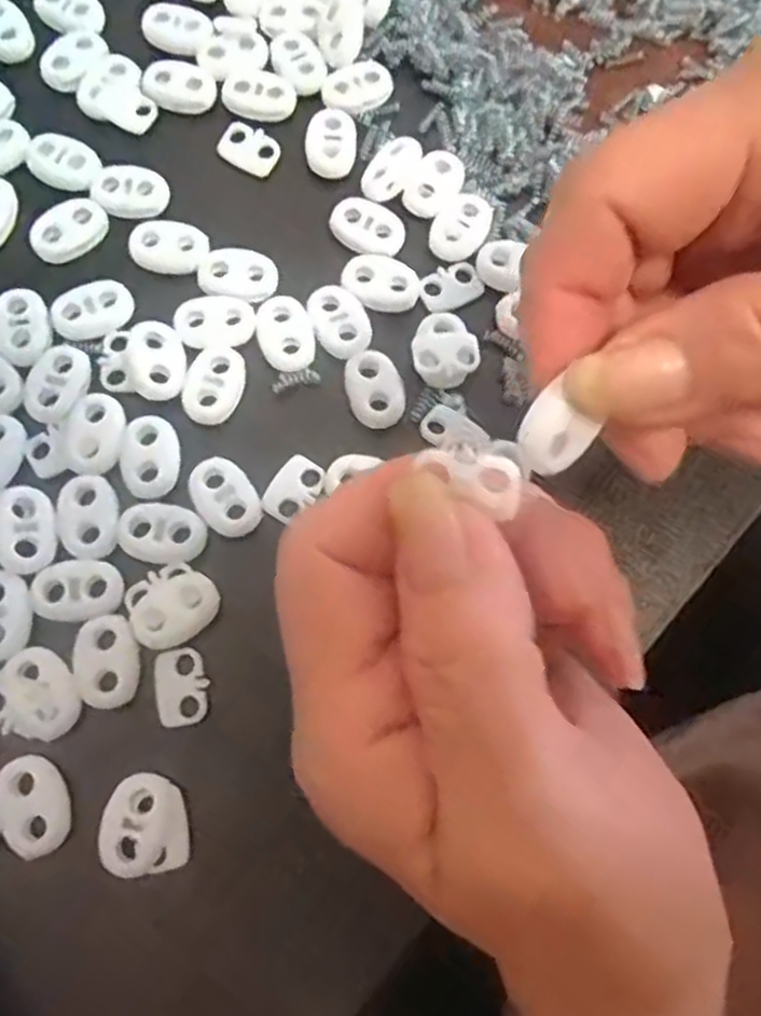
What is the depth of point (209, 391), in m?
0.213
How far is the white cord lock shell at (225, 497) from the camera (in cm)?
20.7
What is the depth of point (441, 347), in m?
0.218
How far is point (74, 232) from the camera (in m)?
0.228
